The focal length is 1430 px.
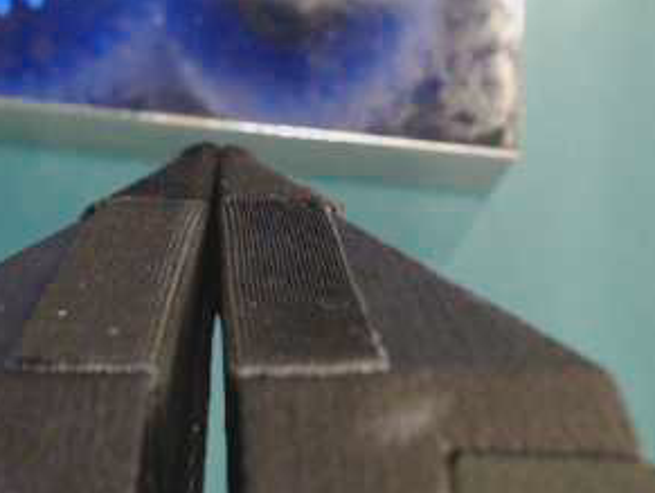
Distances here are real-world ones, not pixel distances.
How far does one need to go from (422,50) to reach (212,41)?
0.139 ft

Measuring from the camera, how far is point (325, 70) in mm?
286

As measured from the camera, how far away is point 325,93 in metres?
0.285

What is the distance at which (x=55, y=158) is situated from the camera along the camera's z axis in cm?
29.6

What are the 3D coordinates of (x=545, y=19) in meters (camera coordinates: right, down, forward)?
(0.048, -0.050, 0.316)

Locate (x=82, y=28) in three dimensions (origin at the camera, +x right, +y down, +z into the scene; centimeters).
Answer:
(-4.9, -4.4, 28.3)

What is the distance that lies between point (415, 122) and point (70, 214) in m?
0.073

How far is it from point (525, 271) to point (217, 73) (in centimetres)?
7.6

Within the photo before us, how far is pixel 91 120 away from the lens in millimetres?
282

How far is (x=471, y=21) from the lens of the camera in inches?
11.51

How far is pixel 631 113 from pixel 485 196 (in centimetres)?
3.8

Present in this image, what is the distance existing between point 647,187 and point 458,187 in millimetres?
41

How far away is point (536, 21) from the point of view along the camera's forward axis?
0.316 m

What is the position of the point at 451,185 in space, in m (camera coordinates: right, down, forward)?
(0.026, -0.013, 0.300)

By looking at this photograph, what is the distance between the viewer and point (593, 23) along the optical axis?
1.040 ft

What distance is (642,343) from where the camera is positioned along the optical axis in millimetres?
299

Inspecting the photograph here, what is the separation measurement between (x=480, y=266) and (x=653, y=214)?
39 mm

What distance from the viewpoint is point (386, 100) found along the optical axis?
0.938 ft
